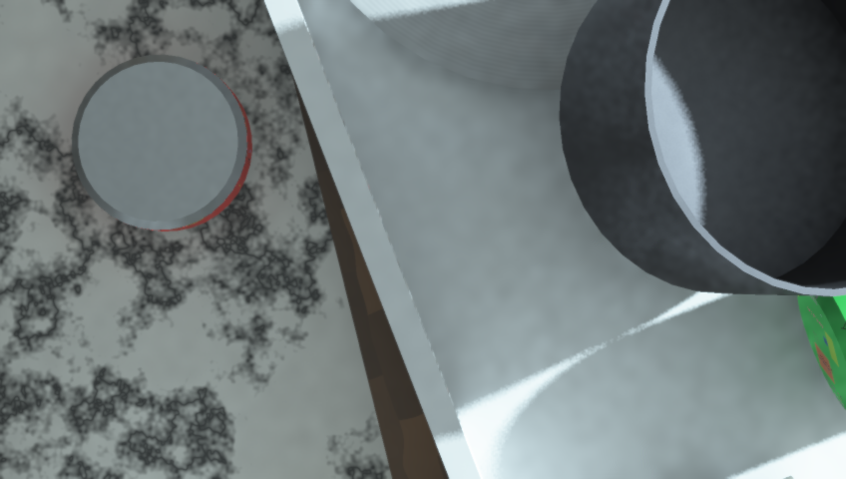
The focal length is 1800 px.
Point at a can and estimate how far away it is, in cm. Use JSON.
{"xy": [162, 143], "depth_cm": 86.7}
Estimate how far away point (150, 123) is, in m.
0.87
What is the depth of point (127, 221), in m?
0.87
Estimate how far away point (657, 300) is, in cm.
89.7
